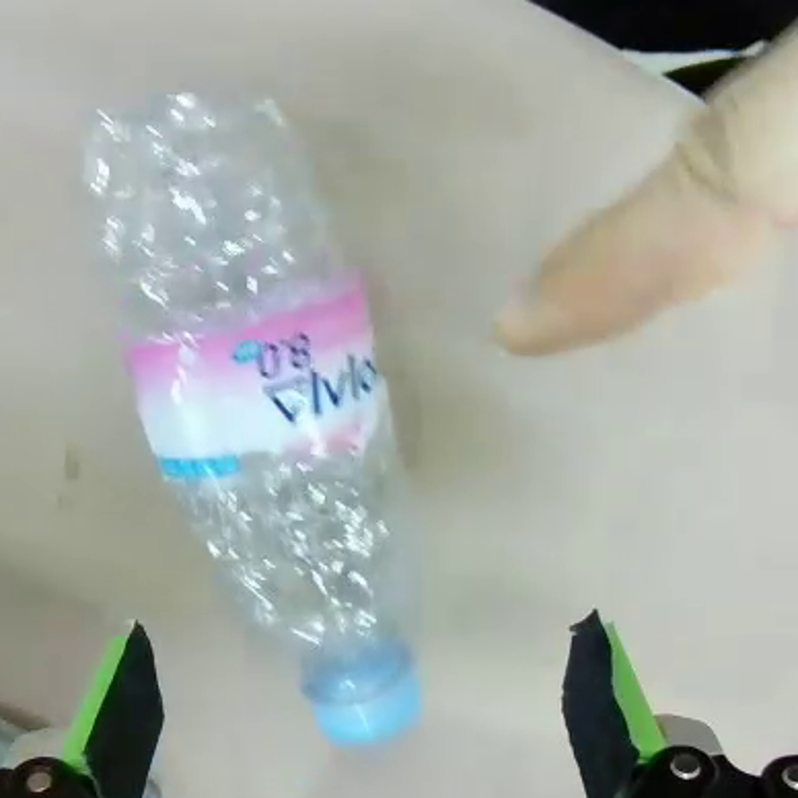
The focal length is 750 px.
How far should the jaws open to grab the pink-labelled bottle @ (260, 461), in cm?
5.5cm

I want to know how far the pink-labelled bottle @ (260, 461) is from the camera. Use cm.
16.1cm

